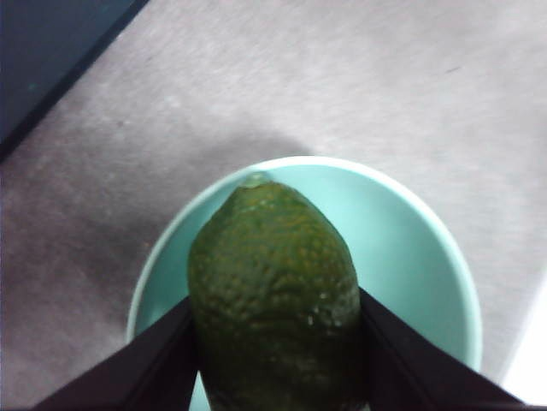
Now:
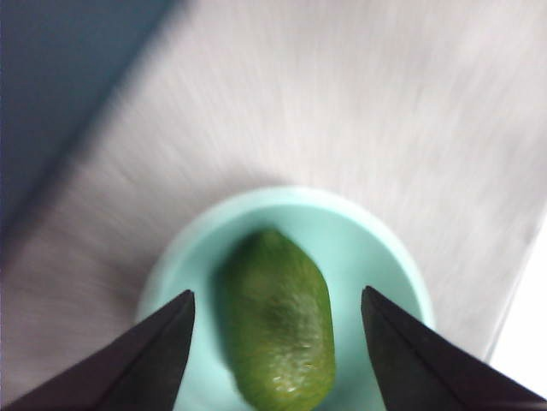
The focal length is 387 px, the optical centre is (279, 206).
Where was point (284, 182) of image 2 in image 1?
[303, 150]
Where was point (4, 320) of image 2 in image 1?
out of view
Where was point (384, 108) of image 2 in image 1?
[419, 74]
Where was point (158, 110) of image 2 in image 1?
[163, 54]
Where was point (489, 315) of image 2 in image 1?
[511, 310]
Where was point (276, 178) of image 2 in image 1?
[295, 145]
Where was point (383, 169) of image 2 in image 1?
[412, 143]
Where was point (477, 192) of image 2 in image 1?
[510, 177]
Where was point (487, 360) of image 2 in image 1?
[504, 358]
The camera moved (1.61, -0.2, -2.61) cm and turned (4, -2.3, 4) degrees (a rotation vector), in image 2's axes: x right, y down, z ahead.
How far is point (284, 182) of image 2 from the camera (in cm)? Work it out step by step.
In image 1: (303, 150)
Lens distortion: small
Without the rotation = (303, 150) rotated by (-4, 2.3, -4) degrees = (315, 175)
Parallax in x = 315 - 284 = 31 px
Pixels from centre = 315 - 279 = 36 px
Depth = (focal length * move right - pixels from centre * move ahead) / parallax = (387 * 1.61 - 36 * (-2.61)) / 31 = (623.07 - (-93.96)) / 31 = 717.03 / 31 = 23.1 cm
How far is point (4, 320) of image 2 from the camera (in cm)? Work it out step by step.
In image 1: out of view, so can't triangulate
Depth ≈ 19.5 cm
